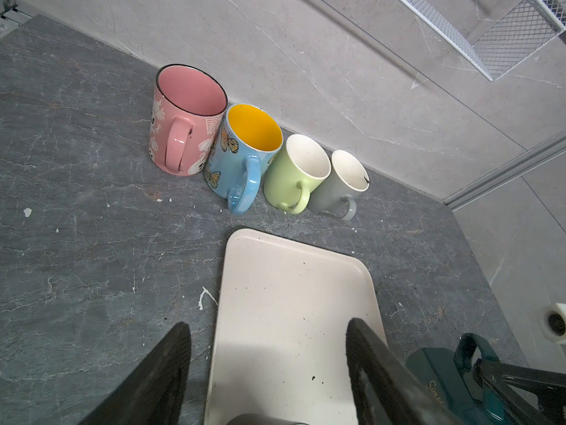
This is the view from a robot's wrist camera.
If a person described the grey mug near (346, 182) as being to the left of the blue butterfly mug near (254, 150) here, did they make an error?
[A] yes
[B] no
A

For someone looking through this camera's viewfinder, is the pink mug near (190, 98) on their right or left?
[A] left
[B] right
A

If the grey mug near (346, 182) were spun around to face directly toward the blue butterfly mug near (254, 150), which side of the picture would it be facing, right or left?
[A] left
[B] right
A

